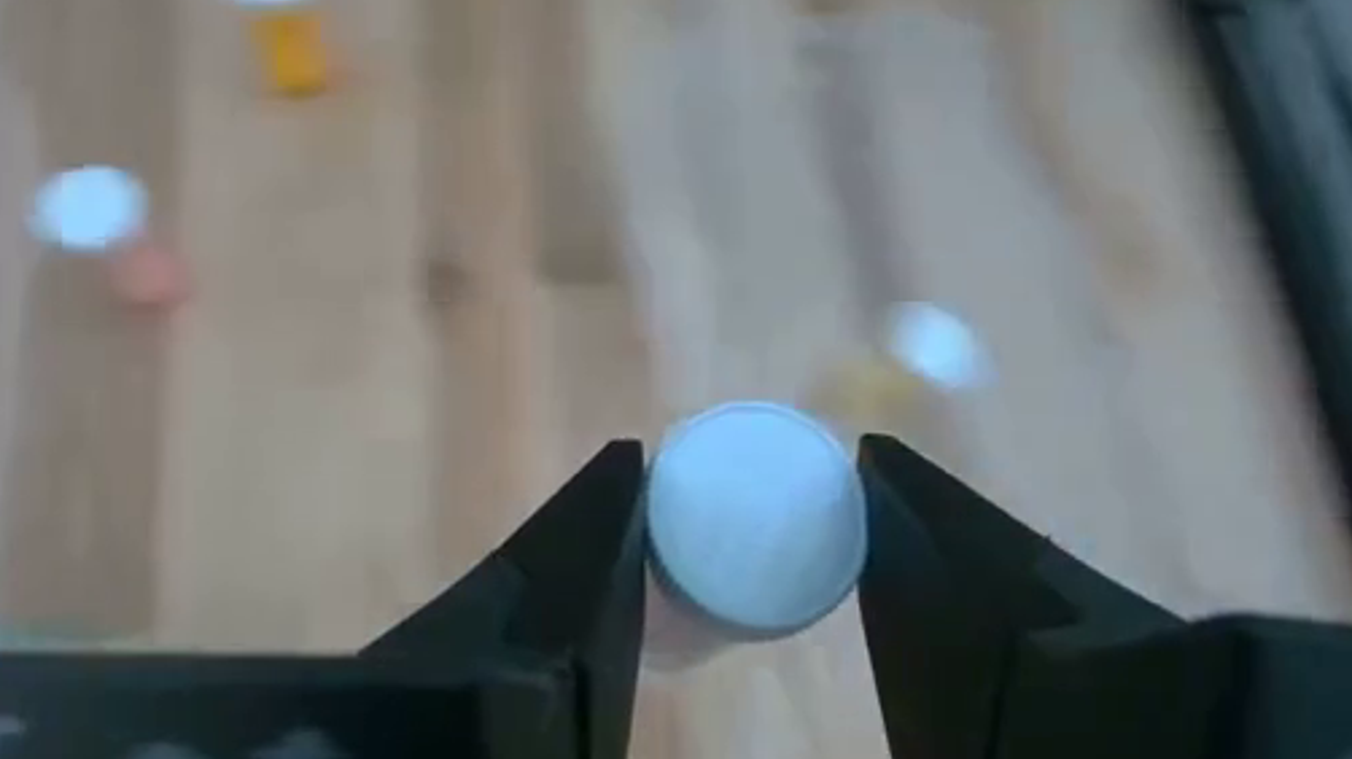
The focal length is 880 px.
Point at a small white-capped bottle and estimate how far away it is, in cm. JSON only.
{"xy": [755, 520], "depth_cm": 9.8}
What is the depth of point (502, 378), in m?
0.32
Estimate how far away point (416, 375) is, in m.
0.32
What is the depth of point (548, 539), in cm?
7.8
